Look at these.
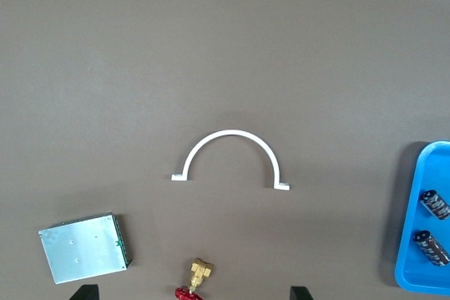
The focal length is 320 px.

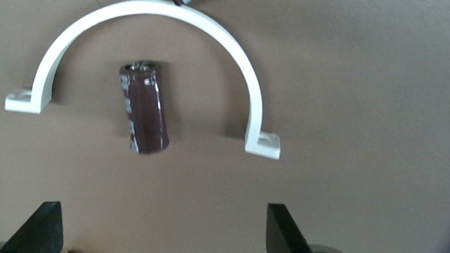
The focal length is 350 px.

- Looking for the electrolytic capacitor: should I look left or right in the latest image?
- Left
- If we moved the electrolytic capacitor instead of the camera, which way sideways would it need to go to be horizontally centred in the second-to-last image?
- Left
